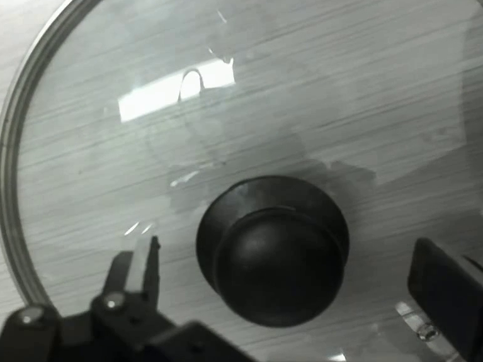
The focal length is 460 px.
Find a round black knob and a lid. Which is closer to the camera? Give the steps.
Round black knob: pixel (272, 242), depth ~ 15.8 cm
Lid: pixel (347, 84), depth ~ 19.0 cm
Depths: 15.8 < 19.0
Closer to the camera: round black knob
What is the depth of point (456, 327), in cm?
13.5
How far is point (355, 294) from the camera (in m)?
0.226
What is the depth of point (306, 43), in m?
0.185
